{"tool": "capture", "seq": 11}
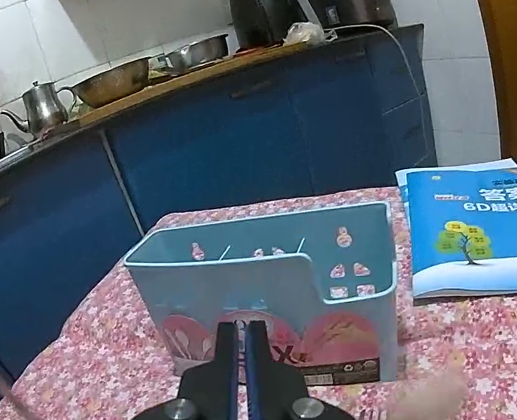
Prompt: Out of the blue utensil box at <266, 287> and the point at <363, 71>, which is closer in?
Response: The blue utensil box at <266, 287>.

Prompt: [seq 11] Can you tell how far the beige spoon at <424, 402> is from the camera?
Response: 0.215m.

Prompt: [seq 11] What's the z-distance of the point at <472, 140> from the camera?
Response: 1.371m.

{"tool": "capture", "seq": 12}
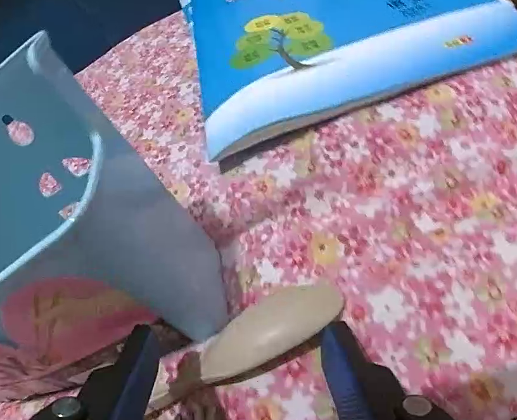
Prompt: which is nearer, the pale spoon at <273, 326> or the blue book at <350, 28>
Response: The pale spoon.

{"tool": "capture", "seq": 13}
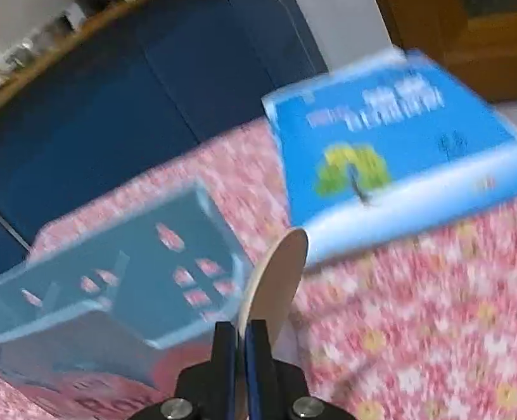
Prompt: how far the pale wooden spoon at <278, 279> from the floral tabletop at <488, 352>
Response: 0.116m.

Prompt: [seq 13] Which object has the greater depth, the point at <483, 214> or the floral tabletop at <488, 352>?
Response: The point at <483, 214>.

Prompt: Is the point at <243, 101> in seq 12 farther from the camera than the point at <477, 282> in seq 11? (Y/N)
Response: N.

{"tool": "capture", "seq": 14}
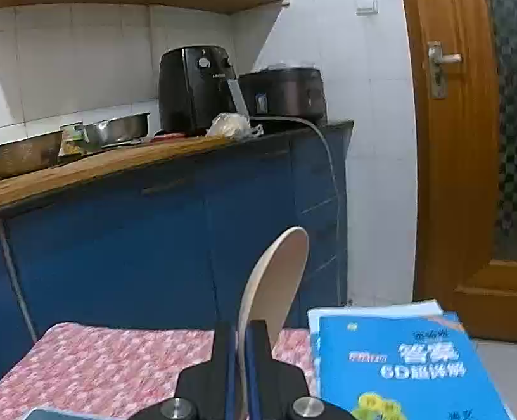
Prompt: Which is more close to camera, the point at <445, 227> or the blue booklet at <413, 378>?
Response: The blue booklet at <413, 378>.

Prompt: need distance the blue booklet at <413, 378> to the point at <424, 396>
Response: 0.031m.

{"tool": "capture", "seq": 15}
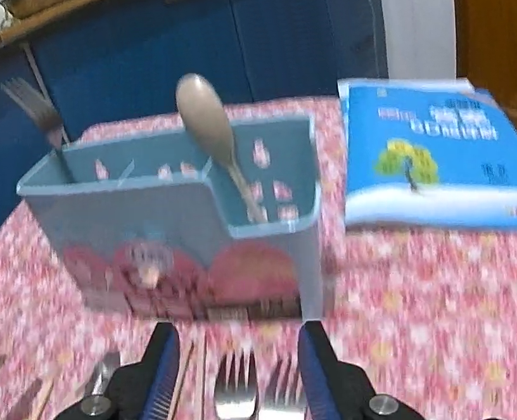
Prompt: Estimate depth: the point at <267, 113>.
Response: 0.481m.

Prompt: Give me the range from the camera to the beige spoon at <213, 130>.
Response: 0.227m.

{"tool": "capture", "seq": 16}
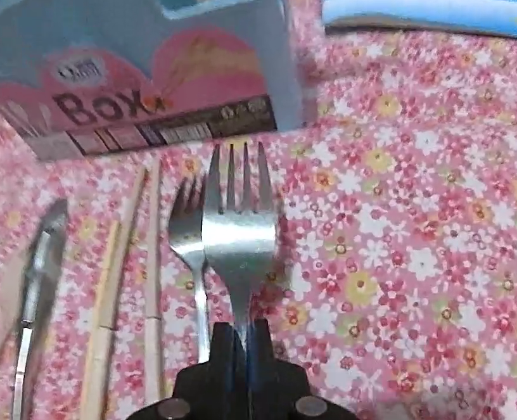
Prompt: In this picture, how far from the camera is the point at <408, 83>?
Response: 0.205m.

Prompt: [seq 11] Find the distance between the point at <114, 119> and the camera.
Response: 0.674m.

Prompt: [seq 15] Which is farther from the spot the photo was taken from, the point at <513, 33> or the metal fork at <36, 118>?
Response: The point at <513, 33>.

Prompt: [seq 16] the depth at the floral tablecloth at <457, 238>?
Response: 0.142m.

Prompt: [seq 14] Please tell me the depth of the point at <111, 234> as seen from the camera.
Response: 0.716m.

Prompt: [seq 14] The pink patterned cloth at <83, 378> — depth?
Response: 0.412m.

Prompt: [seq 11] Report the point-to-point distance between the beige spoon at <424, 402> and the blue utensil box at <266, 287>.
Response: 0.132m.

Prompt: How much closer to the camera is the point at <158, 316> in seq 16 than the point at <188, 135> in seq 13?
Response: 0.768m.

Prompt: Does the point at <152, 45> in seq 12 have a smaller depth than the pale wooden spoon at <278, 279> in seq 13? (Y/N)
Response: N.

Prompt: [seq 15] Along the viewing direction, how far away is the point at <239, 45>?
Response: 0.880m.

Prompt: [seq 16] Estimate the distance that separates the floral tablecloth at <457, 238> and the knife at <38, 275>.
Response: 0.202m.

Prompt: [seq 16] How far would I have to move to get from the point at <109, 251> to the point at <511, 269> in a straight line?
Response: 0.179m.

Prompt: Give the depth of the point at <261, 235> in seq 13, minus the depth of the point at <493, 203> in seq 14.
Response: -0.811m.

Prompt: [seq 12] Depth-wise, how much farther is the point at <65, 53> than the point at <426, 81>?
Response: 0.498m.

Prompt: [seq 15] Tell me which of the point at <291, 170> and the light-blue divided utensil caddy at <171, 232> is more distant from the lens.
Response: The point at <291, 170>.

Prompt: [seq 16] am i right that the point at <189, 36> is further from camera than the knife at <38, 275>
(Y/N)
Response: N.

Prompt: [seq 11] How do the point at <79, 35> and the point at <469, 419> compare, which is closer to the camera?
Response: The point at <469, 419>.

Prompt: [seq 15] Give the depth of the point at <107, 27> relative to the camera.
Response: 0.629m.

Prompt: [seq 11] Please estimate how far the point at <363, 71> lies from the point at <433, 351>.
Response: 1.026m.

